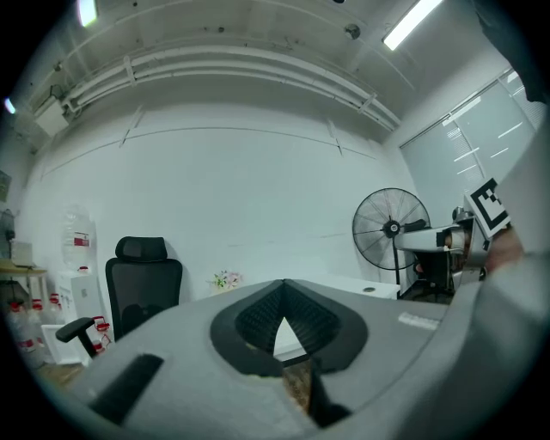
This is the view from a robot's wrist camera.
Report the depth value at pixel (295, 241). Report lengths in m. 0.995 metres.
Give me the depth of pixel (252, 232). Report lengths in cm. 92.2 centimetres.
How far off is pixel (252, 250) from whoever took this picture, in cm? 89.1 centimetres.
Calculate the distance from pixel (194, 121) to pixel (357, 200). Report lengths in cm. 193.2 centimetres.
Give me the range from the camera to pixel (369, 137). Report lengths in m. 1.882 metres.
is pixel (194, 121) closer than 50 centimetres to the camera No.
